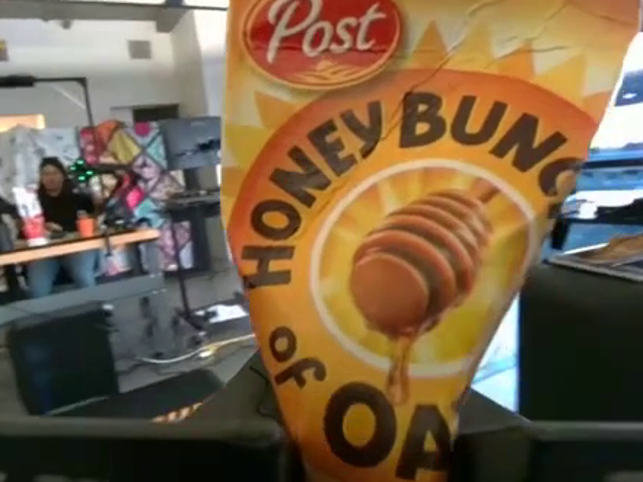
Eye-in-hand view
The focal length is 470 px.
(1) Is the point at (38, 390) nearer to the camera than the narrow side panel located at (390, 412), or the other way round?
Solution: The narrow side panel located at (390, 412)
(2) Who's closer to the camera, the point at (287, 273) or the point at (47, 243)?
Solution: The point at (287, 273)
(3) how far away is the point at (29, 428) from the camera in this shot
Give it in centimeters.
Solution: Approx. 3.4 centimetres
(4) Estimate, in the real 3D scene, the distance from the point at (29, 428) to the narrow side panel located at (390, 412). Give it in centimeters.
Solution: Approx. 4.6 centimetres
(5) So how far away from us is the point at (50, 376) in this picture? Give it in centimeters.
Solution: Approx. 230.4 centimetres
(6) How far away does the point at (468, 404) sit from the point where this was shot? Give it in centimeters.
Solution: Approx. 6.5 centimetres
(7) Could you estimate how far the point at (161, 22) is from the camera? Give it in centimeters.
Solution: Approx. 388.5 centimetres
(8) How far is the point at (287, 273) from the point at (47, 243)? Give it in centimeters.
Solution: Approx. 292.1 centimetres
